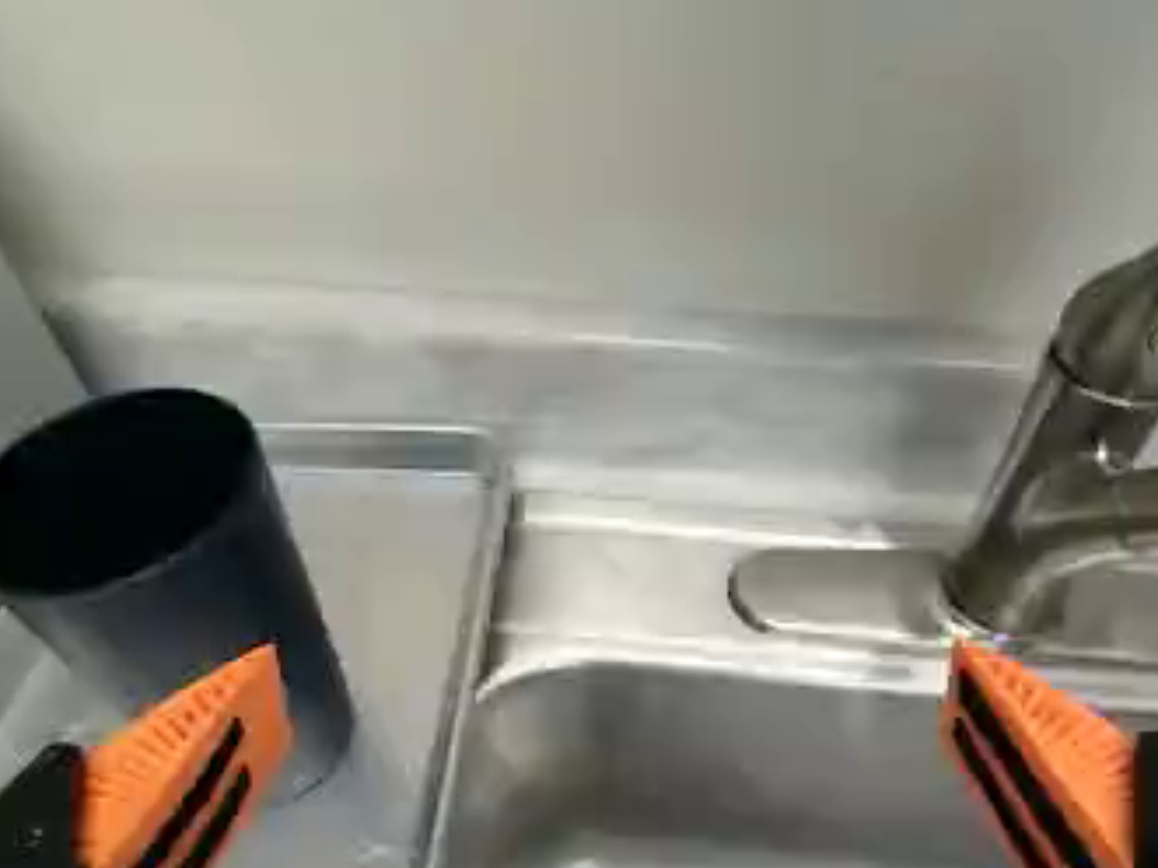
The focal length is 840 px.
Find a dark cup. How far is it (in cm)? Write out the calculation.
Position in the image: (127, 523)
Edges: (36, 429), (351, 718)
Apparent span = sqrt((351 - 36)^2 + (718 - 429)^2) = 427 px
True span ≈ 16.4 cm
Distance = focal length * true span / apparent span = 840 * 16.4 / 427 = 32.3 cm
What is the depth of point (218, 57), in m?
0.37
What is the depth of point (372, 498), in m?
0.47
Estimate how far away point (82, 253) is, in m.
0.46
